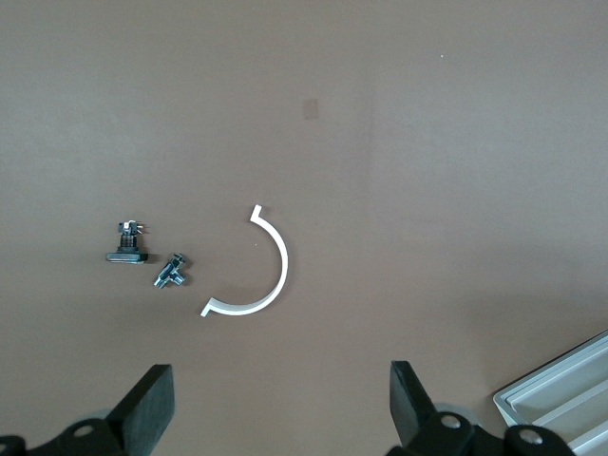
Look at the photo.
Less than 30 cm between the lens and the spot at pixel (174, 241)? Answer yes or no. No
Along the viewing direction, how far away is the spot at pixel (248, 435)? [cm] I'd estimate 61.8 cm.
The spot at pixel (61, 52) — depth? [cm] The spot at pixel (61, 52) sits about 53.9 cm away.
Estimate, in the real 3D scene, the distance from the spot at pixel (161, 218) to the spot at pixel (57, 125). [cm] Roughly 20.5 cm in a straight line.
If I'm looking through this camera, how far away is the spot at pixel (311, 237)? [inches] 22.9 in from the camera.
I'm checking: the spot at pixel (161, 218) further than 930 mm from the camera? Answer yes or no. No
